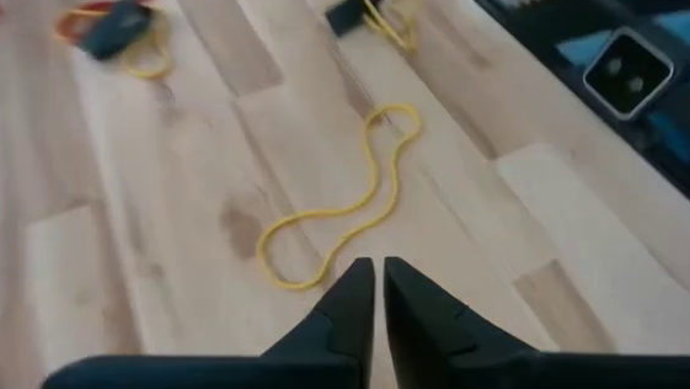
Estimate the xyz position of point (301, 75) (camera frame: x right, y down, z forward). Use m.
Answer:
(-0.031, -0.085, 0.288)

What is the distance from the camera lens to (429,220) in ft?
0.75

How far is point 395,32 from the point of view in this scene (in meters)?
0.31

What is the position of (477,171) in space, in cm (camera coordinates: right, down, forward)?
(8.3, -1.4, 24.9)

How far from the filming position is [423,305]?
0.243ft

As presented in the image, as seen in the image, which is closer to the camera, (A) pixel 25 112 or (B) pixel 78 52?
(A) pixel 25 112

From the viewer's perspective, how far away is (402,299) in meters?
0.08

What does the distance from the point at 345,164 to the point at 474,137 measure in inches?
3.48

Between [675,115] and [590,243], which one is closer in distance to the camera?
[590,243]

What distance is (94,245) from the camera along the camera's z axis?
21.5 cm

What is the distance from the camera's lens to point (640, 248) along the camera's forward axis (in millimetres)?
225

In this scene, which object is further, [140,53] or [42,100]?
[140,53]

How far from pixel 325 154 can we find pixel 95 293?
0.484 feet

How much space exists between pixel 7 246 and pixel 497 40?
0.35 meters

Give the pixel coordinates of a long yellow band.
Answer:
(337,217)

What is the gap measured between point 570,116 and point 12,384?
1.159 feet

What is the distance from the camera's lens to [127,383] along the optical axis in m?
0.03

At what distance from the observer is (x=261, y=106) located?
271 millimetres
